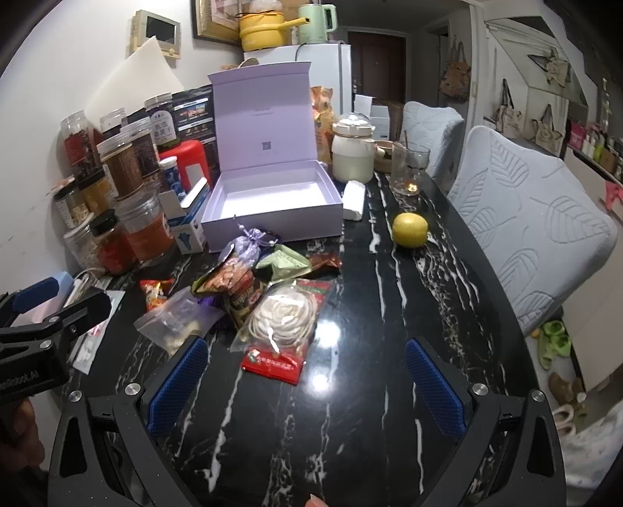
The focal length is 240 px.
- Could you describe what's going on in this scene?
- A glossy black table with white veining holds an open lilac box, a pile of small packets and a yellow fruit, with jars of spices stacked against the wall. Pale chairs with a leaf pattern stand at the far side, and black gripper jaws with blue pads reach in from the near edge.
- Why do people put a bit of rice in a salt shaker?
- To absorb moisture and prevent clumping.
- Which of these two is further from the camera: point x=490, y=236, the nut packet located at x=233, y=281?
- That's point x=490, y=236.
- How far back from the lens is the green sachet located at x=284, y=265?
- Approximately 30.5 centimeters.
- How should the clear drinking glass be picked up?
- Gently, by its sides, keeping it upright.
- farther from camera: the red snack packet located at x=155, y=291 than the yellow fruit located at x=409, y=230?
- no
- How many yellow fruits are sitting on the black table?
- There is one yellow fruit on the table.
